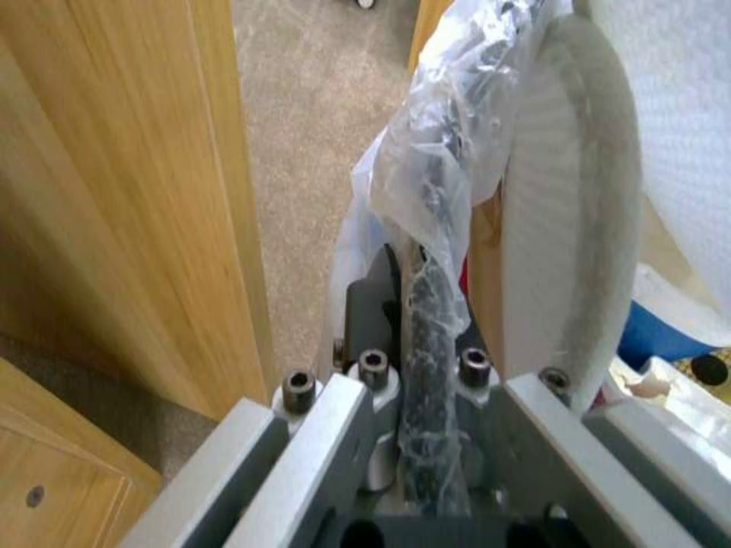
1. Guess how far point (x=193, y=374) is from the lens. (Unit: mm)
approximately 381 mm
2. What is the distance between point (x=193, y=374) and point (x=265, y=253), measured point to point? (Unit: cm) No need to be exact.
approximately 27 cm
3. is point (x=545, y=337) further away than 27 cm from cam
no
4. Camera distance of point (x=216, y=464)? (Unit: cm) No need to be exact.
approximately 7 cm
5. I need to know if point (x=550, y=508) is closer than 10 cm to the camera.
yes
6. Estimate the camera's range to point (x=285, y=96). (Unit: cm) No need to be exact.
approximately 80 cm
